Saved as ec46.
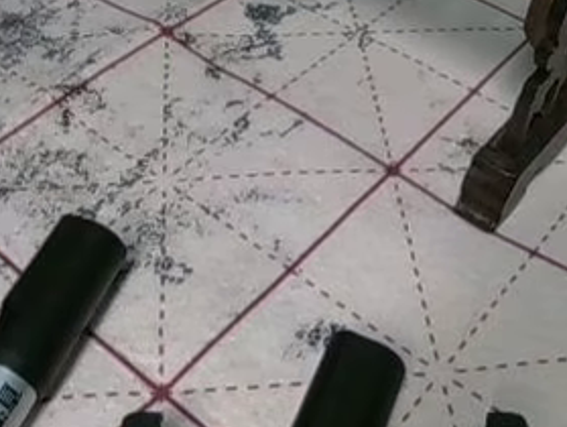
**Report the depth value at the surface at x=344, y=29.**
29.9 cm.

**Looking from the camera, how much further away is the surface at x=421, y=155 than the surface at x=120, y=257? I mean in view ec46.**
4.1 cm.

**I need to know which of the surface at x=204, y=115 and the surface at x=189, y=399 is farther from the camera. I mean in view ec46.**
The surface at x=204, y=115.

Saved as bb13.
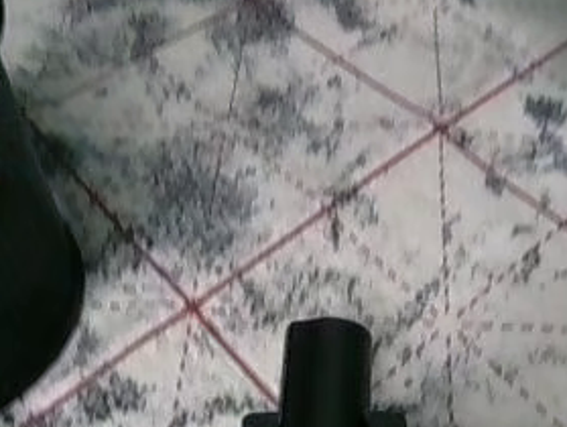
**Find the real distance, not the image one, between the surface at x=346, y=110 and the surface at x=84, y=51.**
10.1 cm.

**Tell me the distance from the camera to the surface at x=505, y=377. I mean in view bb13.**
21.1 cm.

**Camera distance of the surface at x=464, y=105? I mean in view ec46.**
27.3 cm.

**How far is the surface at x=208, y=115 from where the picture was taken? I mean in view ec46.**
26.5 cm.

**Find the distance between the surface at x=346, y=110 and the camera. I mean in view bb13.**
27.1 cm.

